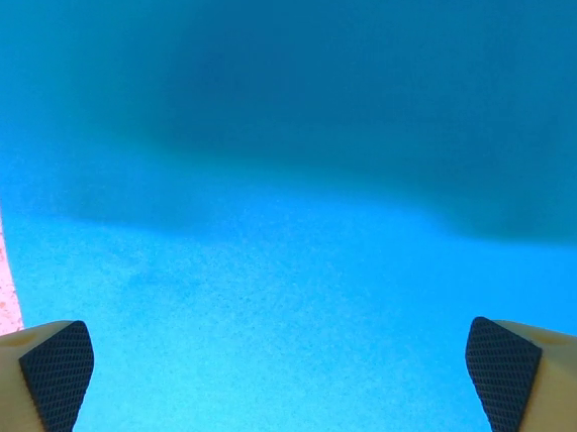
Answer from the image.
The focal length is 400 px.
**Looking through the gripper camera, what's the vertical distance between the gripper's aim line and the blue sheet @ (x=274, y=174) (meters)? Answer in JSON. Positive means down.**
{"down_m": -0.027}

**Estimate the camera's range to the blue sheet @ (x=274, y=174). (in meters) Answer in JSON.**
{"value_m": 0.115}

